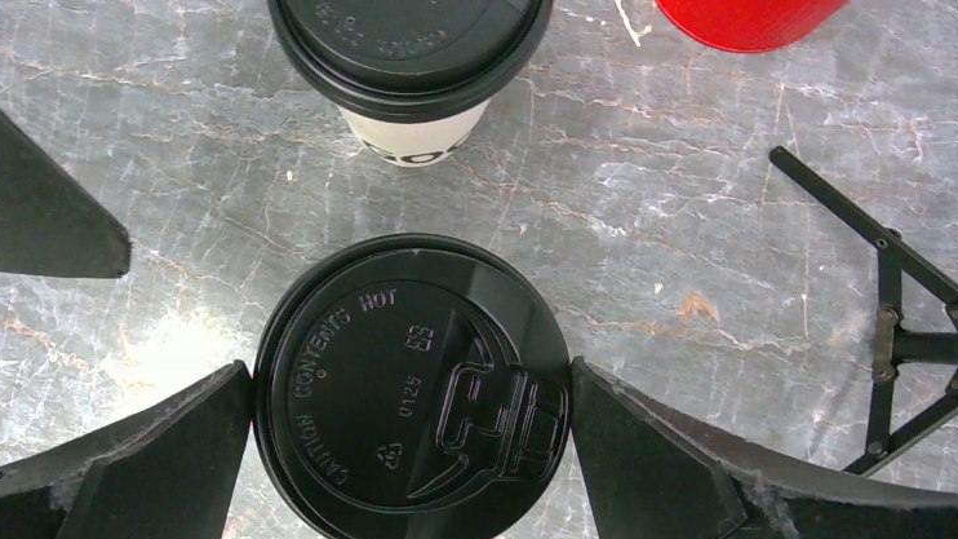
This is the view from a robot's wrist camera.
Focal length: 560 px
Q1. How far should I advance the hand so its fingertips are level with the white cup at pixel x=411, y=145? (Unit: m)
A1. 0.115

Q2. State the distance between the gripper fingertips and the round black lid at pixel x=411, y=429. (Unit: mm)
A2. 16

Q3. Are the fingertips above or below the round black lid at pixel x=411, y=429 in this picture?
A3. above

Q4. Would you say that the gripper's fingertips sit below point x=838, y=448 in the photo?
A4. no

